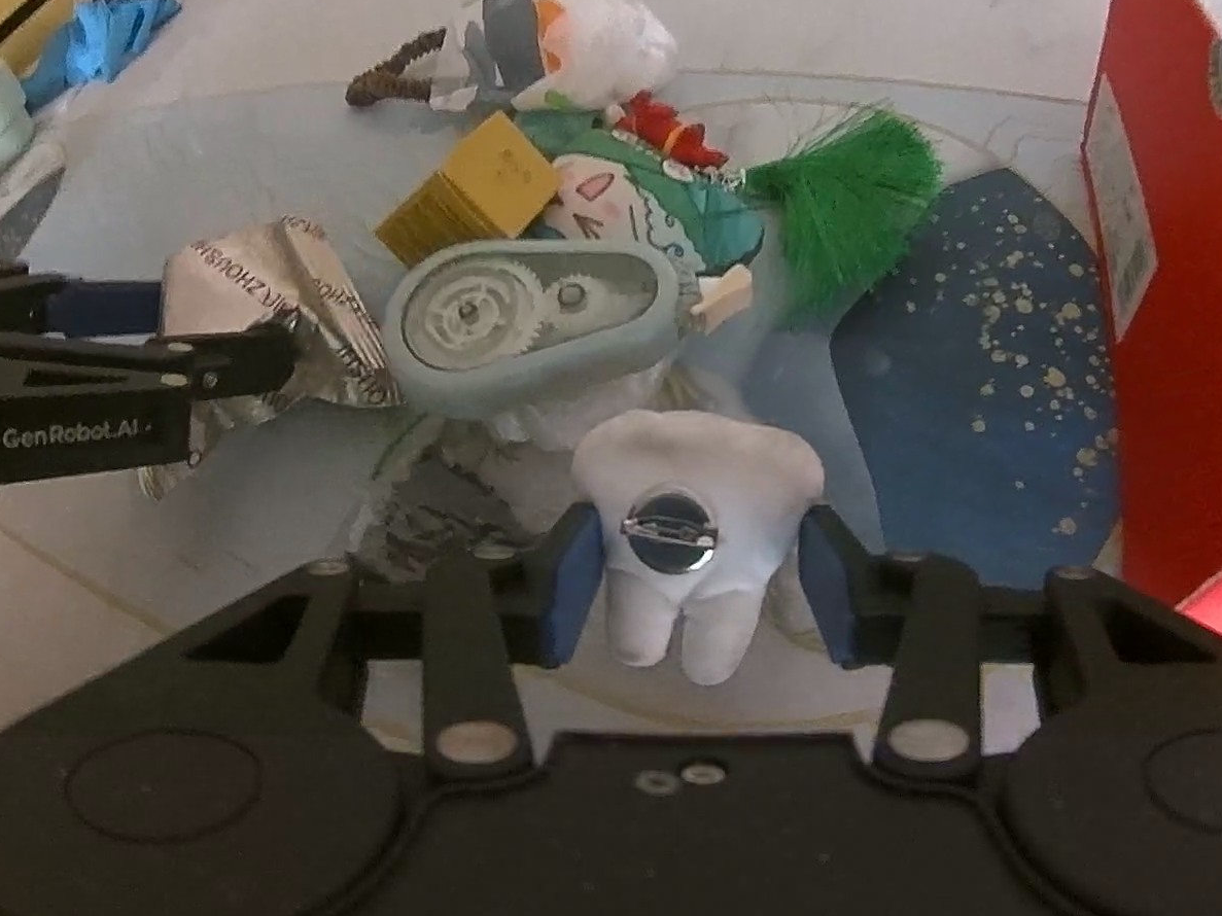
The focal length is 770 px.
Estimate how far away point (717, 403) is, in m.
0.230
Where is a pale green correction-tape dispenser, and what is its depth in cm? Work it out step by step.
Pixel: (537, 311)
Edges: (389, 355), (687, 272)
Size in the image = √((687 − 389)² + (355 − 272)²) = 309 px
True size ≈ 8.2 cm
Distance = focal length × true size / size in the image = 770 × 8.2 / 309 = 20.4 cm
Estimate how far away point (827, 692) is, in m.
0.174
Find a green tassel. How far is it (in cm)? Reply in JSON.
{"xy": [851, 203], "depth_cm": 25.1}
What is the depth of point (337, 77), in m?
0.388
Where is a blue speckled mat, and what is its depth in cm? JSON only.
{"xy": [980, 383], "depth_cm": 22.6}
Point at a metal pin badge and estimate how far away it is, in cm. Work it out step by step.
Pixel: (697, 527)
Edges: (650, 499), (693, 572)
Size in the image = √((693 − 650)² + (572 − 499)²) = 85 px
True size ≈ 1.5 cm
Distance = focal length × true size / size in the image = 770 × 1.5 / 85 = 13.6 cm
